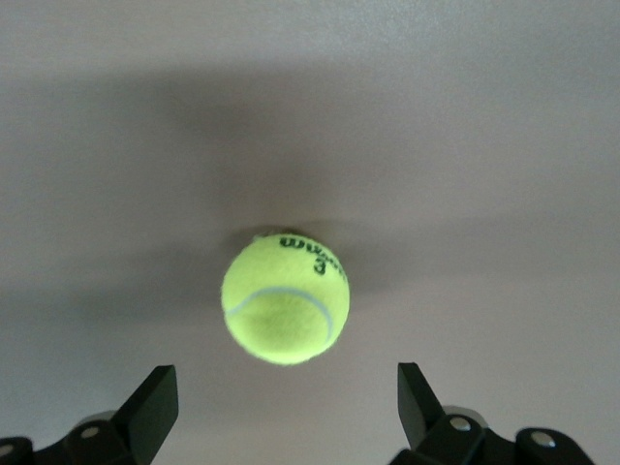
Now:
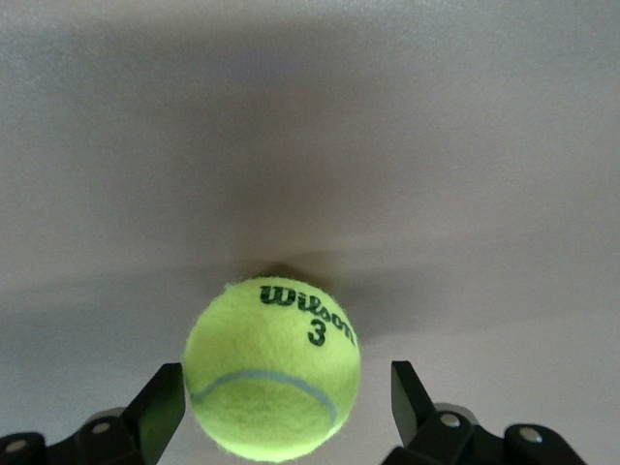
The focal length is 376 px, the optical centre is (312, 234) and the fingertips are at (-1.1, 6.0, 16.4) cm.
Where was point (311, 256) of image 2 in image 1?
[315, 222]
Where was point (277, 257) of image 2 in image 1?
[287, 223]
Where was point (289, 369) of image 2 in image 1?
[301, 286]
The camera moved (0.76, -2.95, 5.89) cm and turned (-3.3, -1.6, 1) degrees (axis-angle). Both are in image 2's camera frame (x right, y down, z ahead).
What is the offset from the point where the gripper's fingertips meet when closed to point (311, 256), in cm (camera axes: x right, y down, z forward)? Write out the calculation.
In image 1: (315, 222)
Lens distortion: small
With the camera's turn undone = (315, 222) rotated by (3.3, 1.6, -1) degrees = (325, 200)
Parallax in y = 200 - 256 = -56 px
Pixels from centre = 200 - 234 = -34 px
Depth = (focal length * move down - pixels from centre * move ahead) / parallax = (376 * (-2.95) - (-34) * 5.89) / (-56) = (-1109.2 - (-200.26)) / (-56) = -908.94 / (-56) = 16.2 cm
Right of the camera = (x - centre x) * depth / focal length = (311 - 312) * 16.2 / 376 = 0.0 cm
Down from the camera = (y - centre y) * depth / focal length = (256 - 234) * 16.2 / 376 = 0.9 cm
From the fingertips = (right, down, depth) - fingertips = (0.0, 0.9, 16.2) - (-1.1, 6.0, 16.4) = (1.1, -5.1, -0.2) cm
Between the fingers? no
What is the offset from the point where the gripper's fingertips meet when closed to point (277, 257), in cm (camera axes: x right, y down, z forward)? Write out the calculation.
In image 1: (287, 223)
Lens distortion: small
With the camera's turn undone = (287, 223) rotated by (3.3, 1.6, -1) degrees = (297, 202)
Parallax in y = 202 - 257 = -55 px
Pixels from centre = 202 - 234 = -32 px
Depth = (focal length * move down - pixels from centre * move ahead) / parallax = (376 * (-2.95) - (-32) * 5.89) / (-55) = (-1109.2 - (-188.48)) / (-55) = -920.72 / (-55) = 16.7 cm
Right of the camera = (x - centre x) * depth / focal length = (277 - 312) * 16.7 / 376 = -1.6 cm
Down from the camera = (y - centre y) * depth / focal length = (257 - 234) * 16.7 / 376 = 1.0 cm
From the fingertips = (right, down, depth) - fingertips = (-1.6, 1.0, 16.7) - (-1.1, 6.0, 16.4) = (-0.5, -5.0, 0.3) cm
Between the fingers? no
